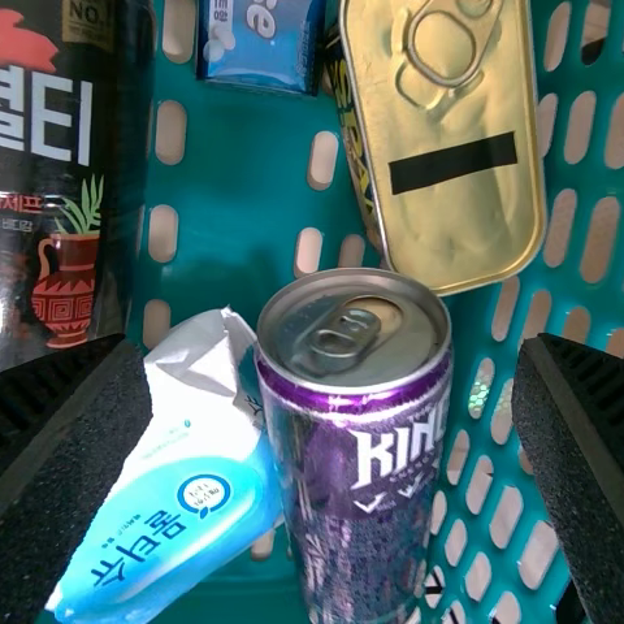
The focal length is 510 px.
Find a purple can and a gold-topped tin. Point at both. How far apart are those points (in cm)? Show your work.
Purple can: at (367, 508), depth: about 14.7 cm
Gold-topped tin: at (456, 155), depth: about 15.7 cm
Offset across the image: about 10.9 cm
Depth offset = 15.7 - 14.7 = 1.0 cm
Distance = sqrt(offset across the image^2 + depth offset^2) = sqrt(10.9^2 + 1.0^2) = 10.9 cm
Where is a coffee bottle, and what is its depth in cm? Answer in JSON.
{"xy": [37, 181], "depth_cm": 11.9}
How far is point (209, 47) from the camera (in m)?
0.15
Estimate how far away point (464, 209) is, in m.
0.16
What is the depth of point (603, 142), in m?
0.15
